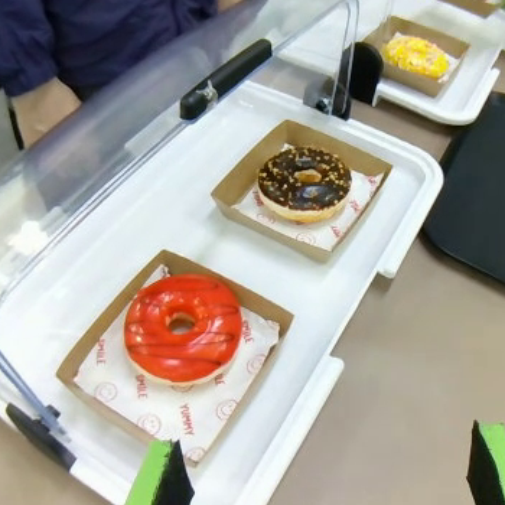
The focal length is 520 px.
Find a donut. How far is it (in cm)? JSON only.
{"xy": [185, 316], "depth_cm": 40.0}
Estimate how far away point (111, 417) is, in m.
0.356
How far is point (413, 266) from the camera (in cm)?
49.2
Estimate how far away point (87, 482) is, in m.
0.329
